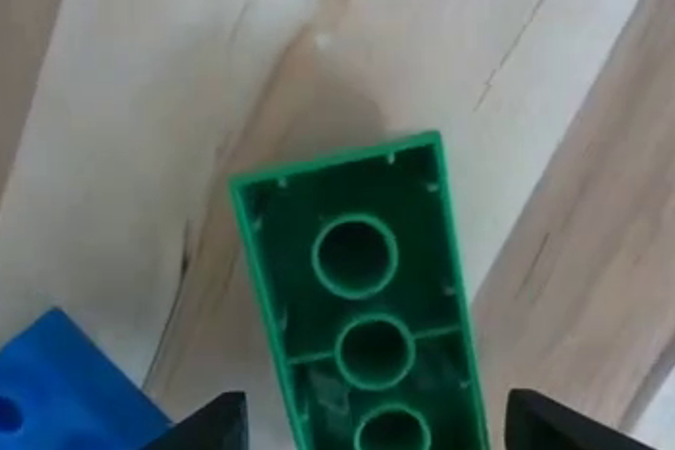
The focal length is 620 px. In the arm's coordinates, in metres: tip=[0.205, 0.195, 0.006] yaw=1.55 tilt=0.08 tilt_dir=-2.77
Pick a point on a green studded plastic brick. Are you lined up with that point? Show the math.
Green studded plastic brick: at (345, 222)
Going straight down, the gripper lands at: (386, 413)
Gap right in the image ≈ -0.008 m
Gap up in the image ≈ 0.034 m
Image right, in the arm's axes = (cos(yaw), sin(yaw)) = (cos(1.55), sin(1.55)) = (0.021, 1.000)
Image up, in the arm's axes = (-sin(yaw), cos(yaw)) = (-1.000, 0.021)
Move = gap right × image right + gap up × image up = -0.008 × (0.021, 1.000) + 0.034 × (-1.000, 0.021) = (-0.034, -0.007) m
New position = tip + move = (0.205, 0.195) + (-0.034, -0.007) = (0.171, 0.188) m
Length of the move = √((-0.034)² + (-0.007)²) = 0.035 m
Lined up (within 0.02 m)? 0.035 ≥ 0.02, so no
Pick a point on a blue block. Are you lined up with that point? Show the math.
Blue block: at (47, 420)
Going straight down, the gripper lands at: (386, 413)
Gap right in the image ≈ -0.057 m
Gap up in the image ≈ 0.001 m
Image right, in the arm's axes = (cos(yaw), sin(yaw)) = (cos(1.55), sin(1.55)) = (0.021, 1.000)
Image up, in the arm's axes = (-sin(yaw), cos(yaw)) = (-1.000, 0.021)
Move = gap right × image right + gap up × image up = -0.057 × (0.021, 1.000) + 0.001 × (-1.000, 0.021) = (-0.002, -0.057) m
New position = tip + move = (0.205, 0.195) + (-0.002, -0.057) = (0.203, 0.138) m
Length of the move = √((-0.002)² + (-0.057)²) = 0.057 m
Lined up (within 0.02 m)? 0.057 ≥ 0.02, so no
